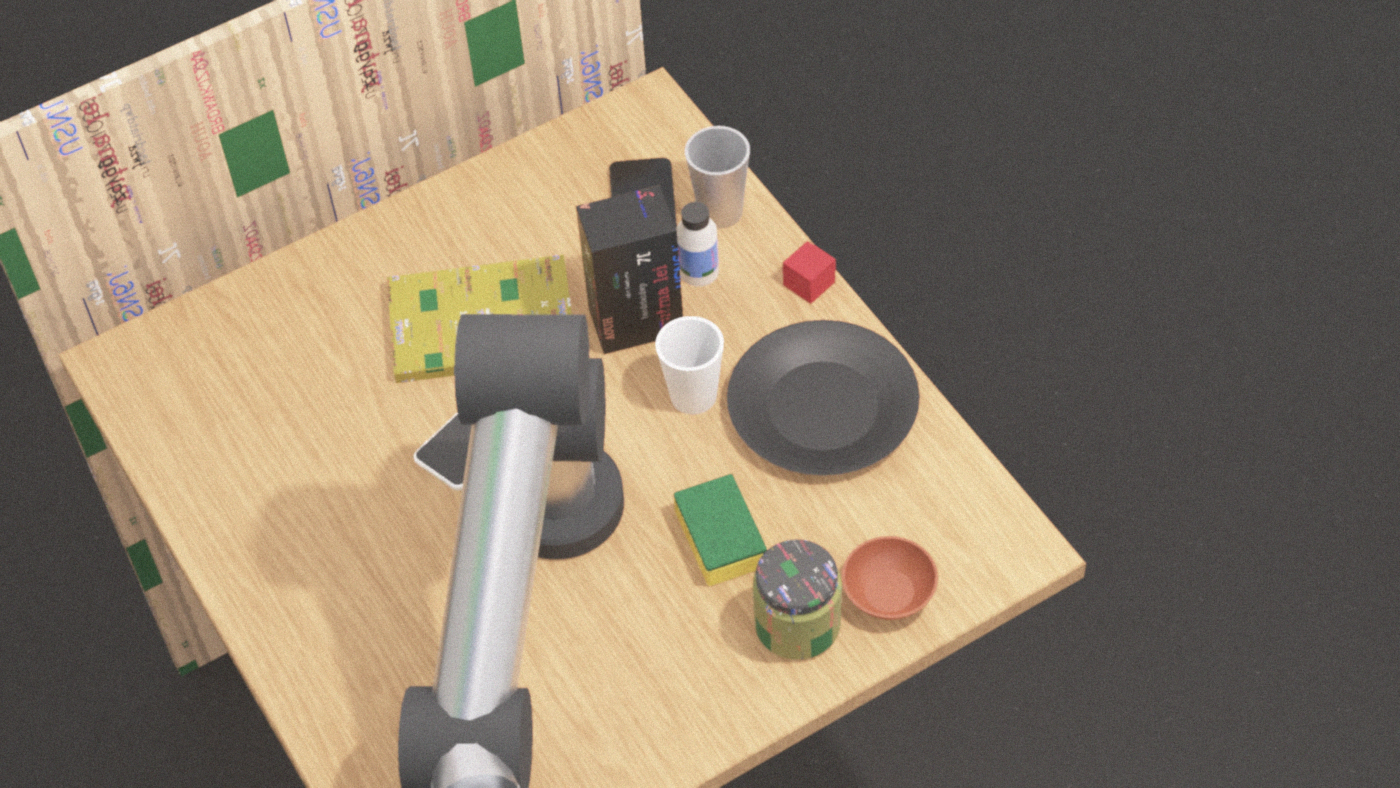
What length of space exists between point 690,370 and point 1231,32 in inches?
70.65

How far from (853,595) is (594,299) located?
1.403ft

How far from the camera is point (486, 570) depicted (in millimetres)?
2182

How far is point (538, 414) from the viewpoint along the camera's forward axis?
216.4 cm

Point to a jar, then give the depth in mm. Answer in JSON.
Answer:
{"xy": [797, 599], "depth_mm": 2302}

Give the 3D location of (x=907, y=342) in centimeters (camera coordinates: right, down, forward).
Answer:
(30.7, -7.6, 359.5)

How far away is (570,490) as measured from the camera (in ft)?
7.902

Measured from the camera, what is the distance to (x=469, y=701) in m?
2.197

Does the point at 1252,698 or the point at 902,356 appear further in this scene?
the point at 1252,698

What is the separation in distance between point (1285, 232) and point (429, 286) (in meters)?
1.580

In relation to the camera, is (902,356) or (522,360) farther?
(902,356)

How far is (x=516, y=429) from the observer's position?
2.165 m

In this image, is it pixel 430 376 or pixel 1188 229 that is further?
pixel 1188 229

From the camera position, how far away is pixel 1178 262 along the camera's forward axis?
144.22 inches

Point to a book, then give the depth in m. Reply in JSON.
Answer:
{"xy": [457, 292], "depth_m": 2.644}

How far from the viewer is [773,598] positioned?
2304 millimetres

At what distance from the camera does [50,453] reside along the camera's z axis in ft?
11.619

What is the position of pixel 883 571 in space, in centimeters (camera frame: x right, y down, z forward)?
(18.3, 17.7, 242.6)

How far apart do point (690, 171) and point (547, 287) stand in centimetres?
20.0
